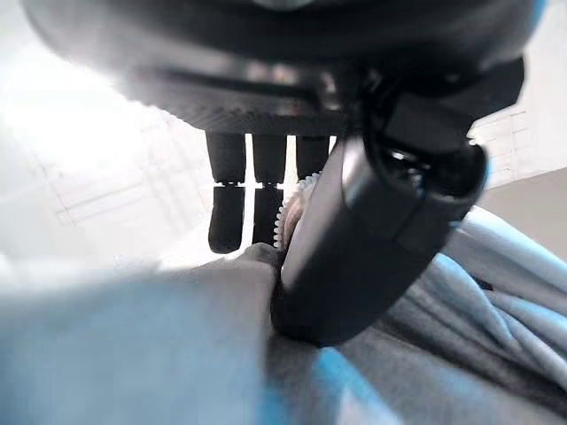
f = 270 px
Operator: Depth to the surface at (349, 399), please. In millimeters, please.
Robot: 88 millimeters or so.
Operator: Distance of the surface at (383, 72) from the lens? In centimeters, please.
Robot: Maybe 5.2 centimeters.
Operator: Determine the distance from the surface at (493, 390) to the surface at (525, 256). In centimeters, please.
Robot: Estimated: 6.2 centimeters.
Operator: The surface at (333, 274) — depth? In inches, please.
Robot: The surface at (333, 274) sits about 3.1 inches away.
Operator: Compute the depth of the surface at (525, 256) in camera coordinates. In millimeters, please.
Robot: The surface at (525, 256) sits about 122 millimeters away.
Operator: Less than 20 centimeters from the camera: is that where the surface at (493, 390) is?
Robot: Yes.
